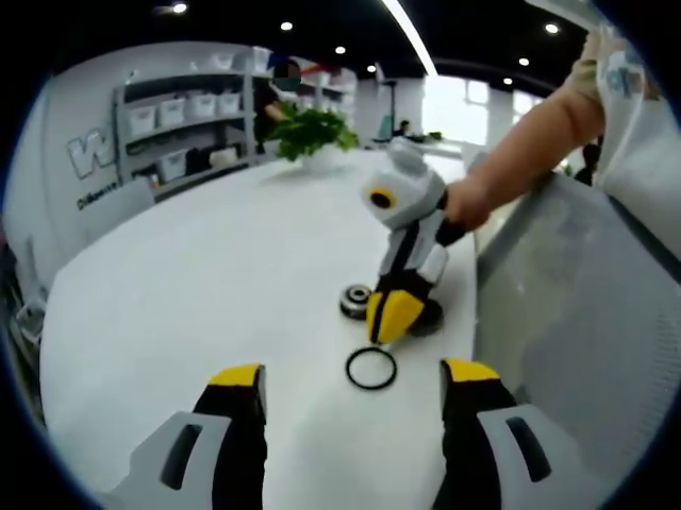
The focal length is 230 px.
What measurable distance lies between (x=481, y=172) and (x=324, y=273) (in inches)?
9.74

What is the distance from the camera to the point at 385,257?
9.78 inches

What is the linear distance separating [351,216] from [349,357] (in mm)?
338

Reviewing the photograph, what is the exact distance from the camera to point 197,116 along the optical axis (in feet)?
4.671

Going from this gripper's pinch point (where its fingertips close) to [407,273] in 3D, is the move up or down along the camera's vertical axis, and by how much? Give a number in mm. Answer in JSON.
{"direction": "up", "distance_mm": 48}

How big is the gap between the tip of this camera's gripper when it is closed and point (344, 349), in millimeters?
95

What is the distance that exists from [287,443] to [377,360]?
0.110 m

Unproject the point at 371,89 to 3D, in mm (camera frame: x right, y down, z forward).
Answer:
(453, -3328, 3455)

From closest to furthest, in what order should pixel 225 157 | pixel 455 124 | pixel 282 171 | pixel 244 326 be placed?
pixel 244 326 < pixel 282 171 < pixel 225 157 < pixel 455 124

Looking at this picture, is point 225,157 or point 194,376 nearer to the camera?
point 194,376

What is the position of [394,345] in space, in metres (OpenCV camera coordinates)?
(0.045, 0.083, 0.208)

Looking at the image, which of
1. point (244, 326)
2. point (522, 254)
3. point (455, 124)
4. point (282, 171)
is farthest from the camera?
point (455, 124)

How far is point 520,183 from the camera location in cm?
21.8

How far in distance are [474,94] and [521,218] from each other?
15.890 ft

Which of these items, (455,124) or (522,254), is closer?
(522,254)

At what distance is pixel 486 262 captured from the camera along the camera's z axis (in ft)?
1.088

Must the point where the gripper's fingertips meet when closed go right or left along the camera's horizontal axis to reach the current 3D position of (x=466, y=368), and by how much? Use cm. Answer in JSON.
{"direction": "right", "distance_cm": 5.2}

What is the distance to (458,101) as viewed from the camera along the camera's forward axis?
10.758ft

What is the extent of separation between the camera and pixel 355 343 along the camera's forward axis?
0.211m

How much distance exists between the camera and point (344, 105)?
3443 millimetres

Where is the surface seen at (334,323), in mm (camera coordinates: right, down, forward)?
(-15, 66, 233)

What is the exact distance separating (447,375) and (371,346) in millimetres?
124

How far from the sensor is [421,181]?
0.643 ft

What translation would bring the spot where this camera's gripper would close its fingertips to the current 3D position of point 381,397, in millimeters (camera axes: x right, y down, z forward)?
(24, 55, 47)

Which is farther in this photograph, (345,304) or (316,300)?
(316,300)

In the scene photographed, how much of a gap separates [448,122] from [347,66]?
2281 mm

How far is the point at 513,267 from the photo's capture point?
266 mm
